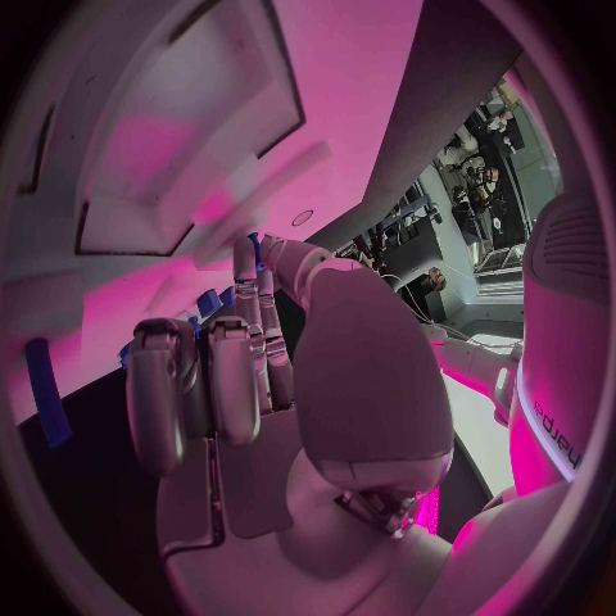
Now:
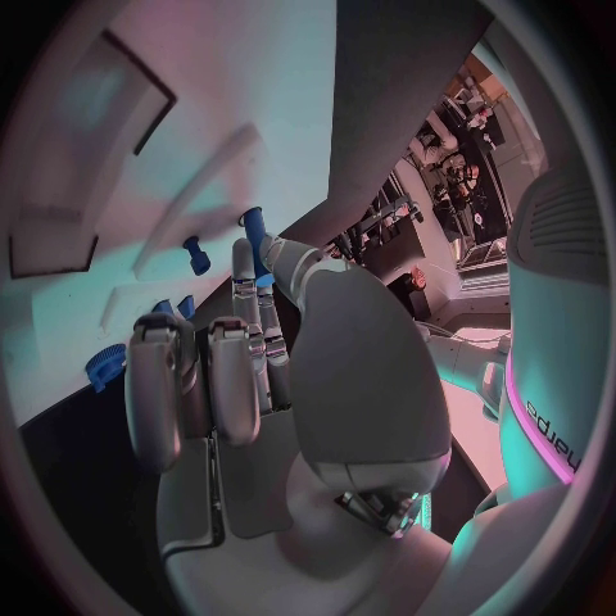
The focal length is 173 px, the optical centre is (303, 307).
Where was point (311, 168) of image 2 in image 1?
[356, 178]
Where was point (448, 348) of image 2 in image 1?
[464, 351]
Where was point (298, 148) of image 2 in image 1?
[352, 161]
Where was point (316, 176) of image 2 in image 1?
[358, 184]
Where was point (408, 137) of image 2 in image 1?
[437, 149]
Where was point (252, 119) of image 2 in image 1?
[326, 138]
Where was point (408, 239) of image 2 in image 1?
[427, 240]
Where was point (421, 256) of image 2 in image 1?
[439, 258]
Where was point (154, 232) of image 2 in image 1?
[223, 225]
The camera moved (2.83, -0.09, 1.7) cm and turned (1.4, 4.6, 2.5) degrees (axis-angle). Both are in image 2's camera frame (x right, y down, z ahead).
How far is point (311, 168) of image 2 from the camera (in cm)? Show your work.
Same point in image 1: (356, 178)
Lens distortion: too large to triangulate
Estimated depth ≈ 13.2 cm
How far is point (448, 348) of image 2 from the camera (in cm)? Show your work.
Same point in image 1: (464, 351)
Lens distortion: too large to triangulate
Estimated depth ≈ 33.6 cm
